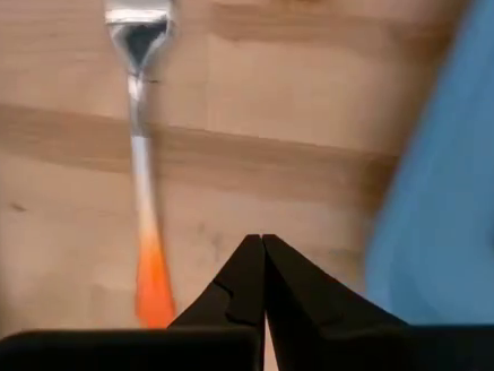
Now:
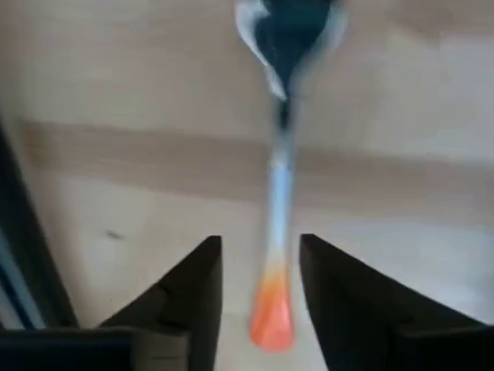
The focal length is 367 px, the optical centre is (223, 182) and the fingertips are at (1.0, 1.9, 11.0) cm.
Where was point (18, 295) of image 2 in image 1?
out of view
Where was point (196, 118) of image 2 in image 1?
[77, 98]
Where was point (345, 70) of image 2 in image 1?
[181, 62]
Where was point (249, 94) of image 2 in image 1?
[114, 79]
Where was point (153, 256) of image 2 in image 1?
[51, 228]
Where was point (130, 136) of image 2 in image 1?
[31, 113]
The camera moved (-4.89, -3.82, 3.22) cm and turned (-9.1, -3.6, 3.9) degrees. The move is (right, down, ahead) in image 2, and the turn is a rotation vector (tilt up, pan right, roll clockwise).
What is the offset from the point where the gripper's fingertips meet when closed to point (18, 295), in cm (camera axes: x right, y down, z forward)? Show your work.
Same point in image 1: out of view, so can't triangulate
Depth by eye ≈ 20.5 cm
Right of the camera ≈ -11.6 cm
Down from the camera ≈ 6.4 cm
From the fingertips = (right, down, depth) - fingertips = (-11.6, 6.4, 20.5) - (1.0, 1.9, 11.0) = (-12.6, 4.5, 9.5) cm
If I closed now, would that point be between the fingertips? no
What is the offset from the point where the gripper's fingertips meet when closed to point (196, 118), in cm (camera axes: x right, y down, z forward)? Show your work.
Same point in image 1: (77, 98)
Lens distortion: small
Corrected for the turn = (77, 98) rotated by (9.1, 3.6, -3.9) degrees = (89, 47)
Disparity in x = 89 - 196 = -107 px
Pixels from centre = 89 - 223 = -134 px
Depth = (focal length × move right - pixels from centre × move ahead) / disparity = (367 × (-4.89) - (-134) × 3.22) / (-107) = (-1794.63 - (-431.48)) / (-107) = -1363.15 / (-107) = 12.7 cm
Right of the camera = (x - centre x) × depth / focal length = (196 - 223) × 12.7 / 367 = -0.9 cm
Down from the camera = (y - centre y) × depth / focal length = (118 - 182) × 12.7 / 367 = -2.2 cm
From the fingertips = (right, down, depth) - fingertips = (-0.9, -2.2, 12.7) - (1.0, 1.9, 11.0) = (-1.9, -4.1, 1.7) cm
If I closed now, would that point be between the fingertips? no
